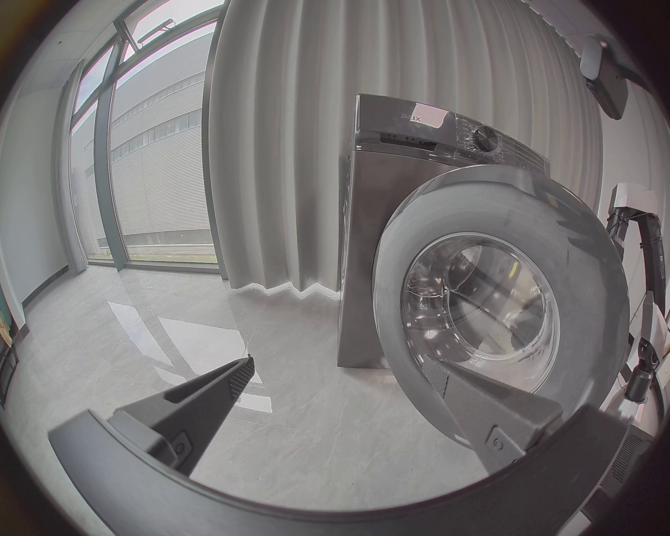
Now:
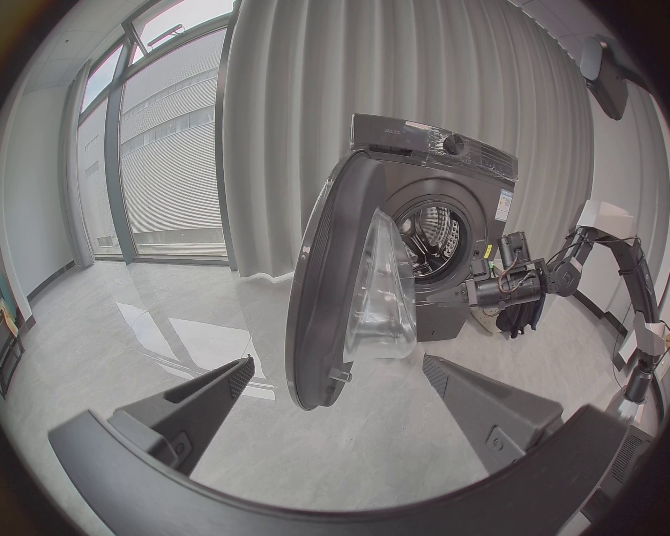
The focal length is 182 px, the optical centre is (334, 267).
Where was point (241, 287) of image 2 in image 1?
[233, 300]
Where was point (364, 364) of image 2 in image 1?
[368, 396]
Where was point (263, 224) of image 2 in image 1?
[254, 230]
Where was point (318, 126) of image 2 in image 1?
[315, 118]
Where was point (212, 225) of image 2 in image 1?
[202, 230]
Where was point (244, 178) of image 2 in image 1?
[233, 179]
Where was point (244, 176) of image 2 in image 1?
[232, 177]
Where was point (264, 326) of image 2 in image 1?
[255, 348]
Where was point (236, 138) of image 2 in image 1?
[224, 135]
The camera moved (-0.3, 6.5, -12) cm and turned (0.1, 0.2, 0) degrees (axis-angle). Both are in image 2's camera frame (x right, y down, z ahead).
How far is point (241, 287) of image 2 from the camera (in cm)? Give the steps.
Same point in image 1: (233, 300)
Lens distortion: too large to triangulate
Depth by eye ≈ 111.6 cm
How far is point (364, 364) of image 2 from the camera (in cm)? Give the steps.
Same point in image 1: (368, 396)
Lens distortion: too large to triangulate
Depth by eye ≈ 68.0 cm
